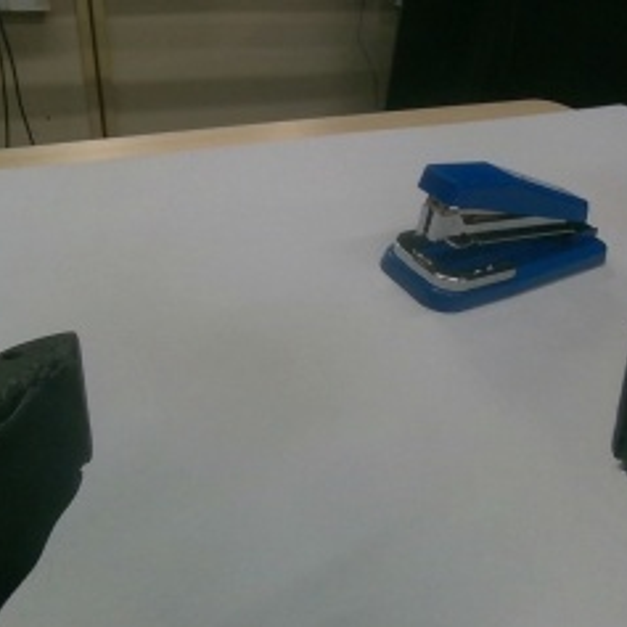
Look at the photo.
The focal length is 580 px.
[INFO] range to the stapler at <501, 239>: 29.7 cm.
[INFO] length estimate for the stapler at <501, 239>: 11.1 cm.
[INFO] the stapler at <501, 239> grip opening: 7.0 cm.
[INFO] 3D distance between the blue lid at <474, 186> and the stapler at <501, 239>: 4.1 cm.
